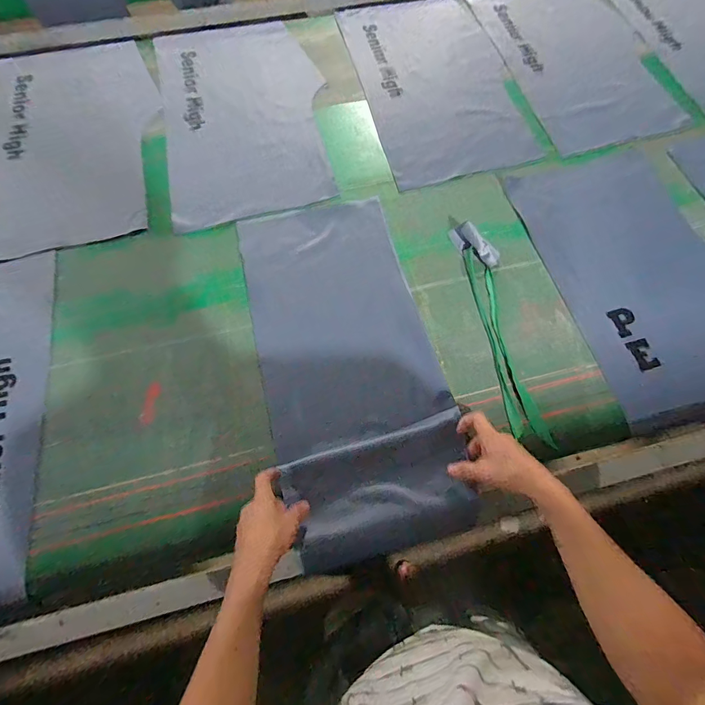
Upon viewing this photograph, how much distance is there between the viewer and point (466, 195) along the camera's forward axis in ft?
2.708

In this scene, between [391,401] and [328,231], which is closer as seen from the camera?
[391,401]

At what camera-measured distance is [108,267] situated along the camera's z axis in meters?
0.735

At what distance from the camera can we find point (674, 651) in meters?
0.384

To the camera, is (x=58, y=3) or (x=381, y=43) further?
(x=58, y=3)

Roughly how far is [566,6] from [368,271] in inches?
42.92

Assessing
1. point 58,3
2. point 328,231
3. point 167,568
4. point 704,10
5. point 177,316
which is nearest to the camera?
point 167,568

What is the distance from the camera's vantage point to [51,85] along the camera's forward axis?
0.939 m

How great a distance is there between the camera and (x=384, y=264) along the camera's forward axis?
756 mm

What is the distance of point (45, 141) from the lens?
34.47 inches

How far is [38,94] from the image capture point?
0.930m

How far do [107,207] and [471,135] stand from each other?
0.845 metres

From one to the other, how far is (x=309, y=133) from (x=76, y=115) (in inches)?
21.58

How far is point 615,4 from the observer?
1104mm

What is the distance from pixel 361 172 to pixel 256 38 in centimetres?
57.7

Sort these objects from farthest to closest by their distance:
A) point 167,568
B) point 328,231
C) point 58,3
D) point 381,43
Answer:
point 58,3, point 381,43, point 328,231, point 167,568

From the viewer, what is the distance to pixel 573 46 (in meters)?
1.079

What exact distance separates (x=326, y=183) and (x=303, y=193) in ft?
0.181

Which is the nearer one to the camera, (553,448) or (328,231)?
(553,448)

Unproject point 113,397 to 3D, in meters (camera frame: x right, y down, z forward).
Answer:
(-0.396, 0.075, 0.645)

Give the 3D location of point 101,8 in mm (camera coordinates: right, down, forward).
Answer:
(-865, -1183, 1340)

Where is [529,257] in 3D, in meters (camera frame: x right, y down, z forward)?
(0.335, -0.180, 0.738)

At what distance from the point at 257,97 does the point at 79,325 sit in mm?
681
